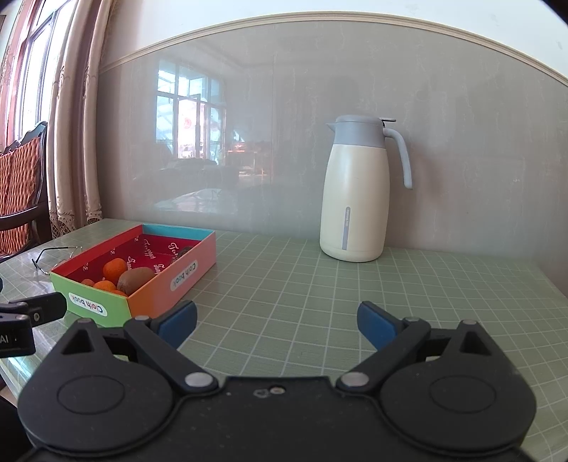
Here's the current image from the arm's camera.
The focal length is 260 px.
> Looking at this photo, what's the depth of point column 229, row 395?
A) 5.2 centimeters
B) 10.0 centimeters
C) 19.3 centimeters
A)
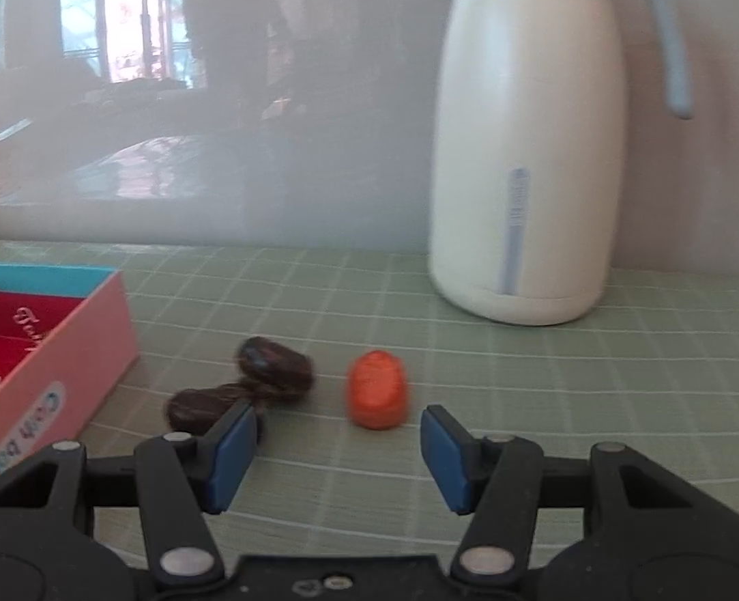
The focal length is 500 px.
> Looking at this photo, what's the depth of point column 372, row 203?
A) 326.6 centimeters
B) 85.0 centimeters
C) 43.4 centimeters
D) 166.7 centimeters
C)
